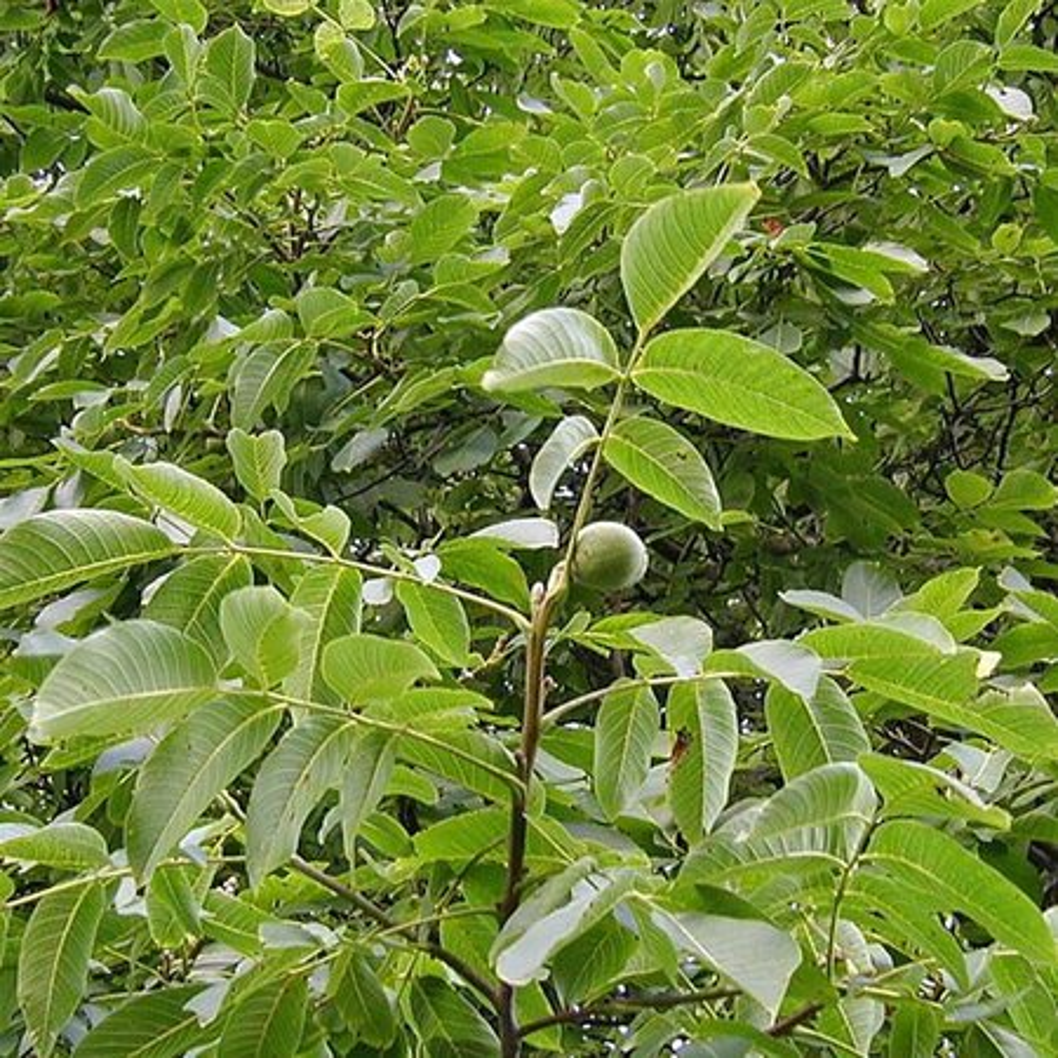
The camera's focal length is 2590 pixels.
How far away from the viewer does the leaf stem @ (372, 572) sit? 1.51 m
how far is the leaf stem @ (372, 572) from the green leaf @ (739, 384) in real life 0.26 m
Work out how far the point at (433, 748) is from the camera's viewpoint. 1.49 m
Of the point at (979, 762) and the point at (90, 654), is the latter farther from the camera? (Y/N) N
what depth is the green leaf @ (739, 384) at 1.38 m
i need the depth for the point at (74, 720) 1.34 m
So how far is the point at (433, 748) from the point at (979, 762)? 0.41 m
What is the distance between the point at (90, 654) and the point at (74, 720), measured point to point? 0.04 m
